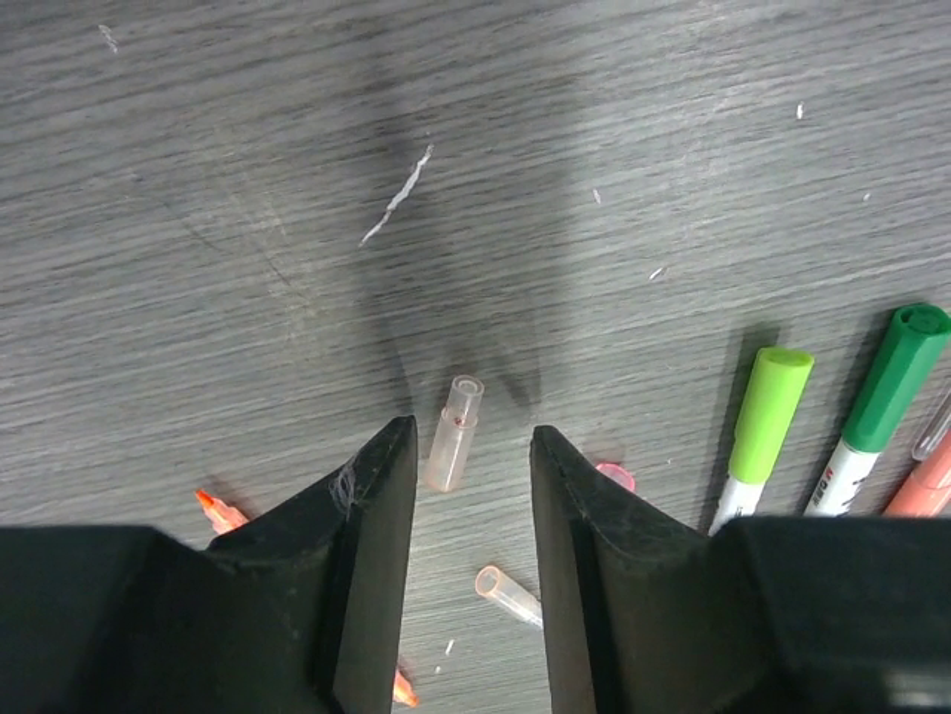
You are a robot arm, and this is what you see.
### To get the lime-green cap at 780,371 more centred, should the arm rotate the camera a bit left? Return JSON.
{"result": "no"}

### Suppose the green pen cap at 919,330 moved straight down the image without any sideways drift. Would it end up in the right half of the frame? Return JSON.
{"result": "yes"}

